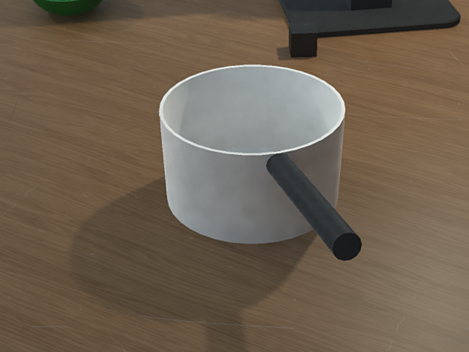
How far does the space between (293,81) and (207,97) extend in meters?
0.086

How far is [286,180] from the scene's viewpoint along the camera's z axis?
811 mm

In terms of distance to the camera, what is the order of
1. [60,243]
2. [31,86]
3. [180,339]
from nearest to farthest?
[180,339] → [60,243] → [31,86]

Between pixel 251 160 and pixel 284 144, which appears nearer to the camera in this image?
pixel 251 160

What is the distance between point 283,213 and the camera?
89.2 cm

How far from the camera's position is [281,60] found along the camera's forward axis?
1.216 meters

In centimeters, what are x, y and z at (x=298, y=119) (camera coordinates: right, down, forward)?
(6.4, -5.7, 100.6)

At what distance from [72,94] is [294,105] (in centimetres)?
28.7

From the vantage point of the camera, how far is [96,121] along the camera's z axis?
109.7cm

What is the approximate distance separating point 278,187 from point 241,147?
171 millimetres

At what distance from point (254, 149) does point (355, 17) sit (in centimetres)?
33.9

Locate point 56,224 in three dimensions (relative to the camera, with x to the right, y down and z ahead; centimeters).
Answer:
(-16.5, 4.5, 93.6)

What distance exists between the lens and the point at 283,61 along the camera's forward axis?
121.2 cm

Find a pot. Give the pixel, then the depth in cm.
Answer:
[250, 180], 86.7 cm

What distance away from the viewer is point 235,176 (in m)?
0.867

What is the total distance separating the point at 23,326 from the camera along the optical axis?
81.6 cm

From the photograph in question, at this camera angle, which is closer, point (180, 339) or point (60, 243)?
point (180, 339)

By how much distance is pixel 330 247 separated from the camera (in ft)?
2.330
